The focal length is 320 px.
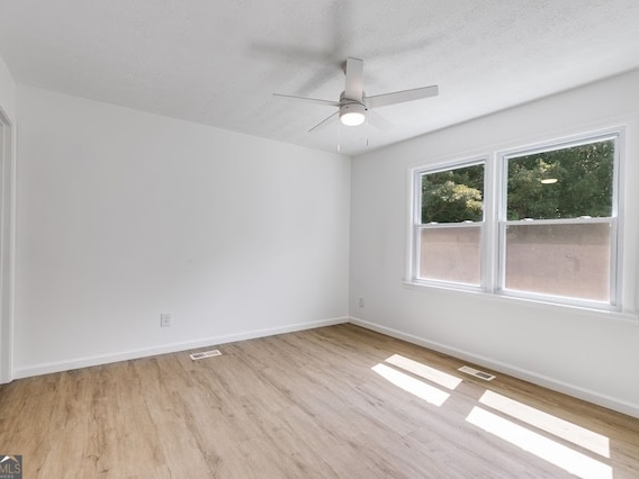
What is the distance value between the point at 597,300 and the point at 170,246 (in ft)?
13.2

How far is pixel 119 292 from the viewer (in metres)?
3.20

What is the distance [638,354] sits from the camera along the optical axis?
2.43 metres

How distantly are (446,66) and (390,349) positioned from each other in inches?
115

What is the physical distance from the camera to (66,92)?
9.53ft

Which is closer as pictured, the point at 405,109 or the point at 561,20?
the point at 561,20

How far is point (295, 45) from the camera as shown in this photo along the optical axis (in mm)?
2176

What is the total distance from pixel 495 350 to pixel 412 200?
1.92 m

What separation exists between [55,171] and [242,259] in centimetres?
204

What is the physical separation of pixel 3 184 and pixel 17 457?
6.89 ft

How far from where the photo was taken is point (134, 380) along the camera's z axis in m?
2.80

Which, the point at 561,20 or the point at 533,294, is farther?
the point at 533,294

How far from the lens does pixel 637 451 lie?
2.03m

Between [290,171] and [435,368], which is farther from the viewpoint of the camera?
[290,171]

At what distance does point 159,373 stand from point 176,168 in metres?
2.12

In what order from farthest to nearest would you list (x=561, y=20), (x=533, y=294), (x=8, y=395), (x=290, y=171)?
1. (x=290, y=171)
2. (x=533, y=294)
3. (x=8, y=395)
4. (x=561, y=20)

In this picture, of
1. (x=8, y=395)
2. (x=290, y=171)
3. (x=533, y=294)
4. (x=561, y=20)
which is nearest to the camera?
(x=561, y=20)

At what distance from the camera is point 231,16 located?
74.9 inches

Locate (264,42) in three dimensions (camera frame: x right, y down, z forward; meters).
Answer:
(-0.37, -1.33, 2.15)

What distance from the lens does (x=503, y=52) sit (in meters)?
2.25

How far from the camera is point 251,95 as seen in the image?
2928mm

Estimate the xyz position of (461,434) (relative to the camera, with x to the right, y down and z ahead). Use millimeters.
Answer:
(943, 1299, 2164)

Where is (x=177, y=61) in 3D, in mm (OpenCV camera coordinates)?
(-1074, -1342, 2383)
